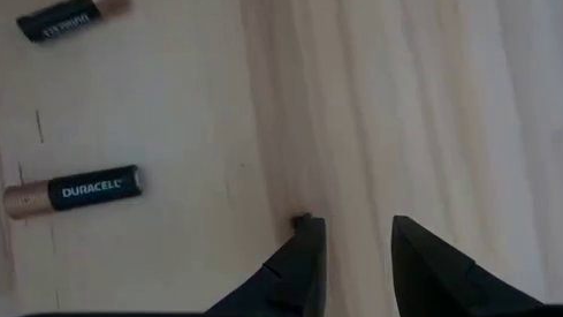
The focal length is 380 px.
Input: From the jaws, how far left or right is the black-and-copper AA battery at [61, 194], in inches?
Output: left: 4 in
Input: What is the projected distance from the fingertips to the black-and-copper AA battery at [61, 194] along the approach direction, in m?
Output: 0.04 m
